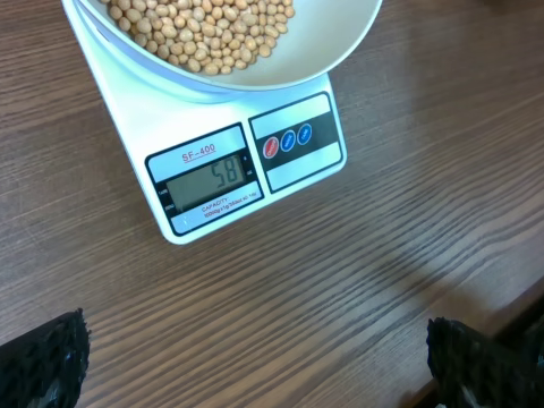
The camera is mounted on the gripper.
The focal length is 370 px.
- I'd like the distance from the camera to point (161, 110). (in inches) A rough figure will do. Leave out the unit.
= 9
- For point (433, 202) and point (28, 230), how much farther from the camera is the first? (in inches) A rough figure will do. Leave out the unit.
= 5
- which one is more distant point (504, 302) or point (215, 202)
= point (504, 302)
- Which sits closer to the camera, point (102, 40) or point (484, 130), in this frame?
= point (102, 40)
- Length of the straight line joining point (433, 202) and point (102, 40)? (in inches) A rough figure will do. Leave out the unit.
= 12
